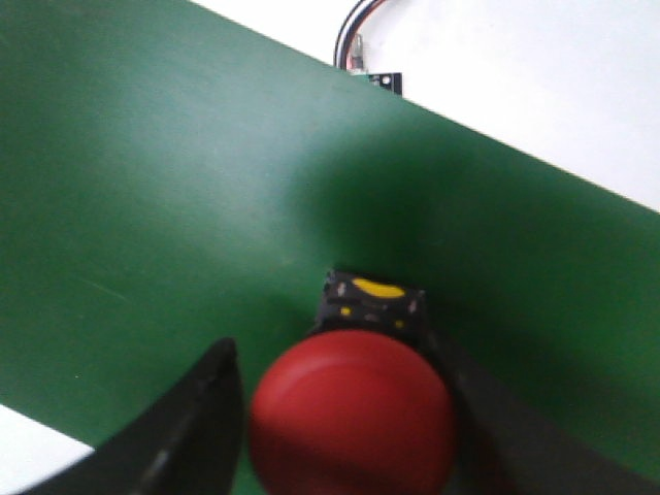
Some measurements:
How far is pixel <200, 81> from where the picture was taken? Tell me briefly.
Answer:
From the viewpoint of this photo, pixel <200, 81> is 16 cm away.
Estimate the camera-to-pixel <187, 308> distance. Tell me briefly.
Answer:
Relative to the camera, pixel <187, 308> sits at a depth of 17 cm.
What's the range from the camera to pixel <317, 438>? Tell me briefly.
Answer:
Relative to the camera, pixel <317, 438> sits at a depth of 8 cm.
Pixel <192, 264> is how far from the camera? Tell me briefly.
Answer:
The camera sees pixel <192, 264> at a depth of 17 cm.
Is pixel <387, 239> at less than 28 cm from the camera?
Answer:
yes
